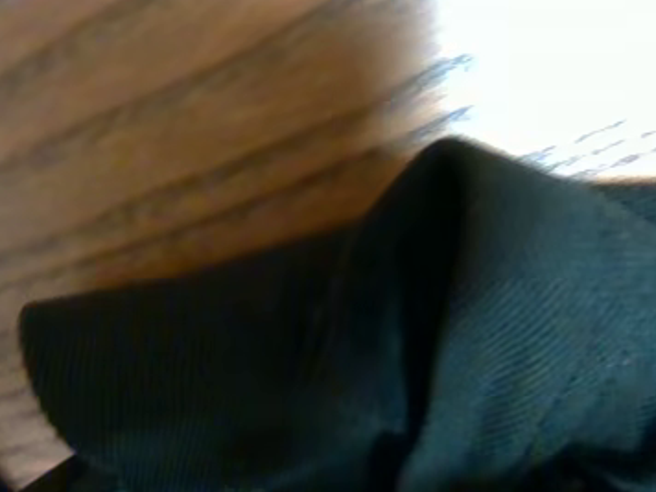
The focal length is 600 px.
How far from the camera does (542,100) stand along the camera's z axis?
7.9 cm

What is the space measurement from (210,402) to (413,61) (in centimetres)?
5.1

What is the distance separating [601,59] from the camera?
0.077 metres

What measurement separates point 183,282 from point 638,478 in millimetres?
70

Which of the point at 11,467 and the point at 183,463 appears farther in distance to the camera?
the point at 11,467

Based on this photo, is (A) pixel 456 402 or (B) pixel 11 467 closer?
(A) pixel 456 402

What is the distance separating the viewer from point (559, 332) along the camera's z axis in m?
0.073

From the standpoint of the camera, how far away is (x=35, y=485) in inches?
2.89

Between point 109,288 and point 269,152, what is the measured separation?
0.032 meters

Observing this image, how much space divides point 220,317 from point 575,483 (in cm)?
5.2

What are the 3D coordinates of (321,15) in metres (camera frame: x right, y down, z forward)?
(-0.001, -0.029, 0.076)

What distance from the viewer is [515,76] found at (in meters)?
0.078

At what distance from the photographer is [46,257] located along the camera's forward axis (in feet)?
0.286

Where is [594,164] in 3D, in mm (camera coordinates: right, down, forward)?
(37, -11, 82)

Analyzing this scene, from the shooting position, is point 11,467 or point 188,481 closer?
point 188,481

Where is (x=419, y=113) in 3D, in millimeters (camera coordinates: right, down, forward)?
(12, -18, 80)

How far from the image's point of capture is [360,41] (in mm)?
77

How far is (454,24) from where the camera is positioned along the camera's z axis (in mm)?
76

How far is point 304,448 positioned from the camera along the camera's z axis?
3.00 inches

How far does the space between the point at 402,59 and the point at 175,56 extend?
0.096 ft
